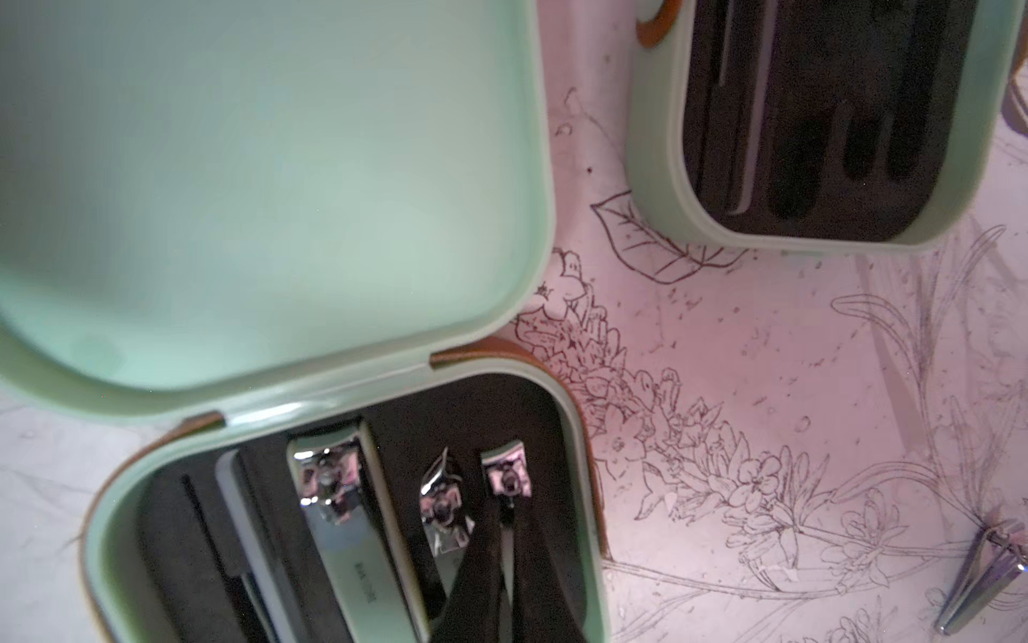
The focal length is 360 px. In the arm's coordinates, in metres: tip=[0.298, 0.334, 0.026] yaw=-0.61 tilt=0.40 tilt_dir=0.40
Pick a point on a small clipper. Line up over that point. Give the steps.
Small clipper: at (333, 461)
Spot straight below the gripper: (506, 512)
Error right in the picture ≈ -0.042 m
Error up in the picture ≈ 0.020 m
Picture right, in the arm's axes = (cos(yaw), sin(yaw)) = (cos(-0.61), sin(-0.61)) = (0.820, -0.573)
Picture up, in the arm's axes = (-sin(yaw), cos(yaw)) = (0.573, 0.820)
Move = error right · picture right + error up · picture up = -0.042 · (0.820, -0.573) + 0.020 · (0.573, 0.820) = (-0.023, 0.040) m
Goal = tip + move = (0.298, 0.334) + (-0.023, 0.040) = (0.275, 0.374) m
Distance to move = √((-0.023)² + 0.040²) = 0.046 m
Lined up before moving (within 0.02 m)? 0.046 ≥ 0.02, so no
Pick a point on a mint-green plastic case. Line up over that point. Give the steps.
Mint-green plastic case: at (276, 184)
Spot straight below the gripper: (506, 512)
Error right in the picture ≈ -0.052 m
Error up in the picture ≈ 0.080 m
Picture right, in the arm's axes = (cos(yaw), sin(yaw)) = (cos(-0.61), sin(-0.61)) = (0.820, -0.573)
Picture up, in the arm's axes = (-sin(yaw), cos(yaw)) = (0.573, 0.820)
Move = error right · picture right + error up · picture up = -0.052 · (0.820, -0.573) + 0.080 · (0.573, 0.820) = (0.003, 0.095) m
Goal = tip + move = (0.298, 0.334) + (0.003, 0.095) = (0.301, 0.429) m
Distance to move = √(0.003² + 0.095²) = 0.095 m
Lined up before moving (within 0.02 m)? 0.095 ≥ 0.02, so no
